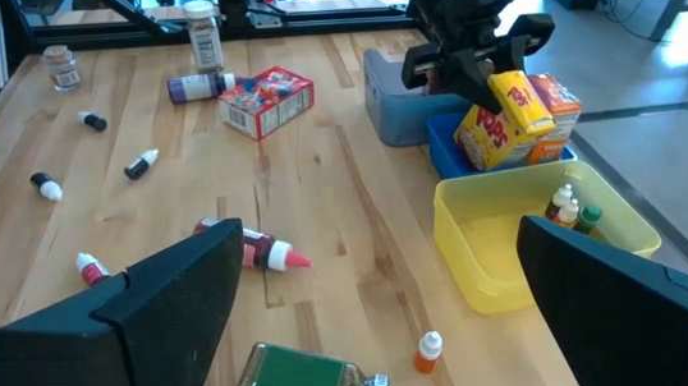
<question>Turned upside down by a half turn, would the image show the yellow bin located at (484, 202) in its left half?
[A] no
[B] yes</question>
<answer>B</answer>
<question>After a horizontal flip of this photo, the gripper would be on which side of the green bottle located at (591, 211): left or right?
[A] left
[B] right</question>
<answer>B</answer>
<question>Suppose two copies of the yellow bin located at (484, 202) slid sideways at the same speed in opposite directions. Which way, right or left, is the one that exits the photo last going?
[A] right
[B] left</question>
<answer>B</answer>
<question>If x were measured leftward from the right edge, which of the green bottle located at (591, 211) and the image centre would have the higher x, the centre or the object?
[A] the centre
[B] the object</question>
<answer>A</answer>
